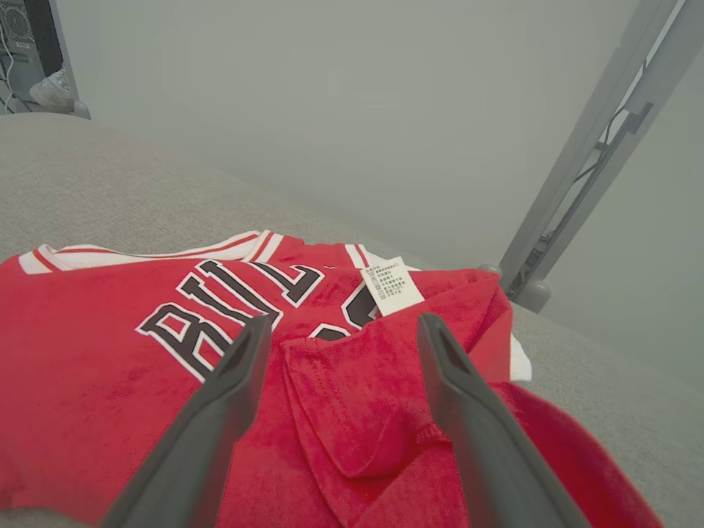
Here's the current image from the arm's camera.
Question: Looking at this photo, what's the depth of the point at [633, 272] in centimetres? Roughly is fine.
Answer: 50 cm

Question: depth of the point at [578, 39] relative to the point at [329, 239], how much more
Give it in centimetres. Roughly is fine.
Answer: 9 cm

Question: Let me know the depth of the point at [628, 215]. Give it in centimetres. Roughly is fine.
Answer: 48 cm

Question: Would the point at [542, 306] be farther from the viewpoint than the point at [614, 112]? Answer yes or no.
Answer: yes

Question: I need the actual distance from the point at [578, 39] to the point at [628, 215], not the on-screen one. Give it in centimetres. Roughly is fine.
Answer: 22 cm

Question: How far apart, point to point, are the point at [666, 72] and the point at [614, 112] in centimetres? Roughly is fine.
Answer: 6 cm

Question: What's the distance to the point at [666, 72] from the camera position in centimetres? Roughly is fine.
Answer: 40 cm

